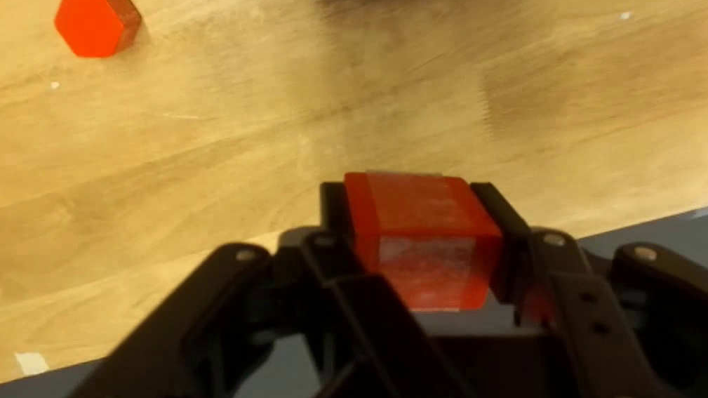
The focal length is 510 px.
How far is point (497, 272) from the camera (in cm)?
14.1
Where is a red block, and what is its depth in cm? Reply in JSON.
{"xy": [425, 234], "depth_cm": 13.4}
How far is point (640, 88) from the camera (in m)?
0.319
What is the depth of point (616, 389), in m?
0.072
